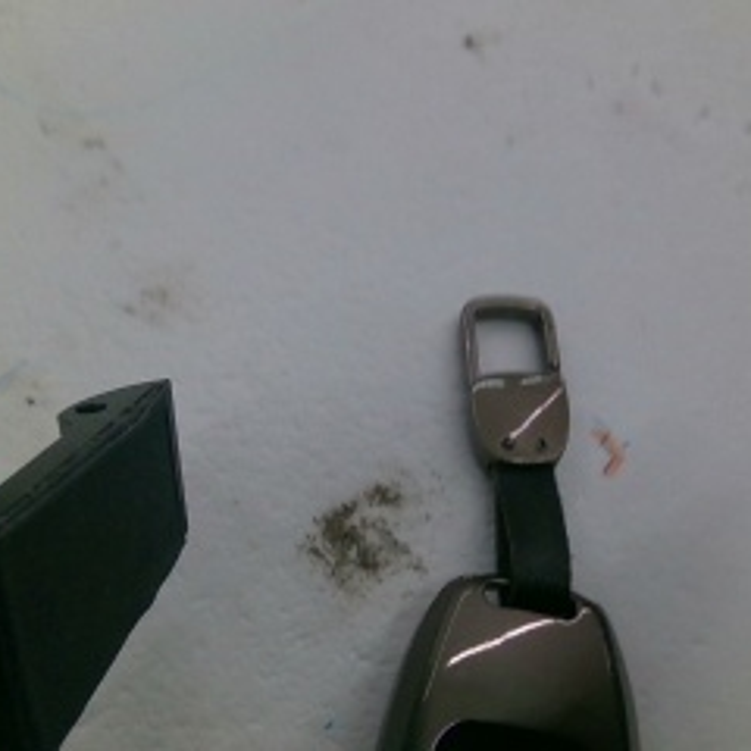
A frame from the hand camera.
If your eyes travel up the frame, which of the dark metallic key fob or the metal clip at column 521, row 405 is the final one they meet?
the metal clip
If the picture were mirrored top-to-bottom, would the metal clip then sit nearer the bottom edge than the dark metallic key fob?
yes
